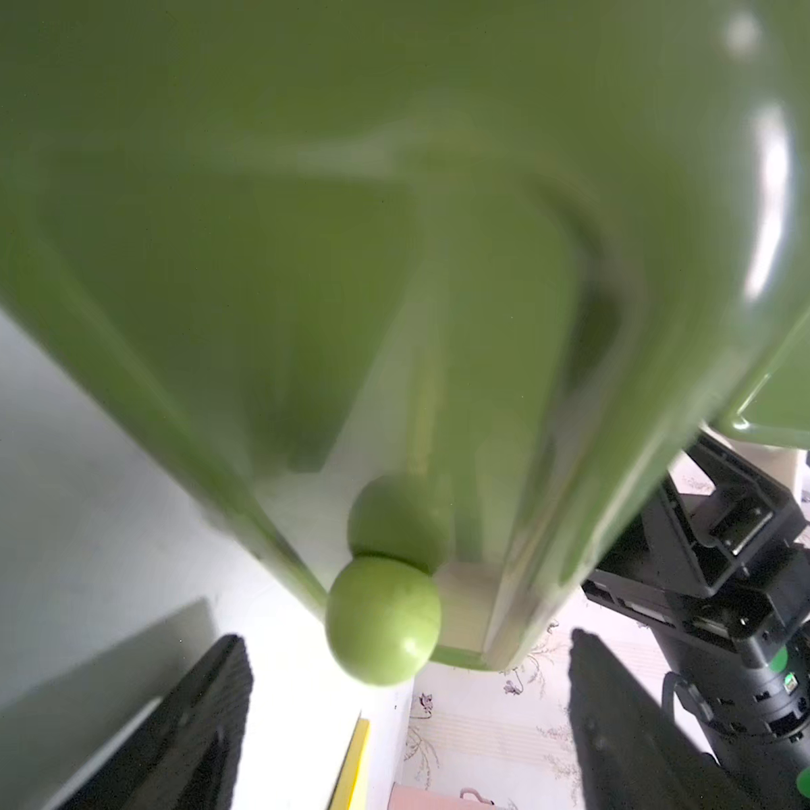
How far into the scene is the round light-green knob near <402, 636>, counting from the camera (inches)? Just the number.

3.3

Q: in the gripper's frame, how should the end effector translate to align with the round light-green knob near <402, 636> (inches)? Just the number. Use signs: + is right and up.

[-0.1, 0.5]

